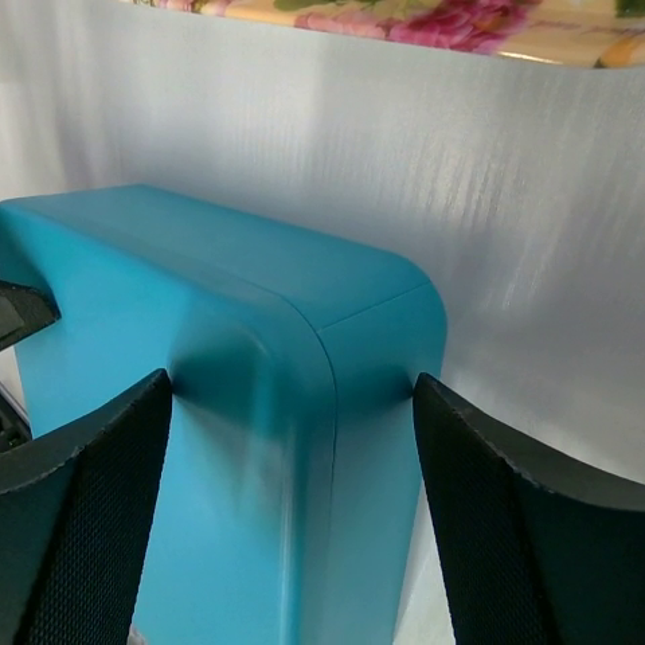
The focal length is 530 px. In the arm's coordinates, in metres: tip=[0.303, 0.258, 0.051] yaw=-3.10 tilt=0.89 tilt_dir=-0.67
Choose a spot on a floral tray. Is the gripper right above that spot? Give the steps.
Floral tray: at (565, 32)
Where the gripper would land: (293, 385)
Error right in the picture ≈ 0.050 m
Error up in the picture ≈ 0.088 m
Picture right, in the arm's axes = (cos(yaw), sin(yaw)) = (cos(-3.10), sin(-3.10)) = (-0.999, -0.042)
Picture up, in the arm's axes = (-sin(yaw), cos(yaw)) = (0.042, -0.999)
Move = error right × picture right + error up × picture up = 0.050 × (-0.999, -0.042) + 0.088 × (0.042, -0.999) = (-0.046, -0.090) m
Target = tip + move = (0.303, 0.258) + (-0.046, -0.090) = (0.257, 0.168) m
Distance to move = √((-0.046)² + (-0.090)²) = 0.101 m
Lined up (within 0.02 m)? 0.101 ≥ 0.02, so no
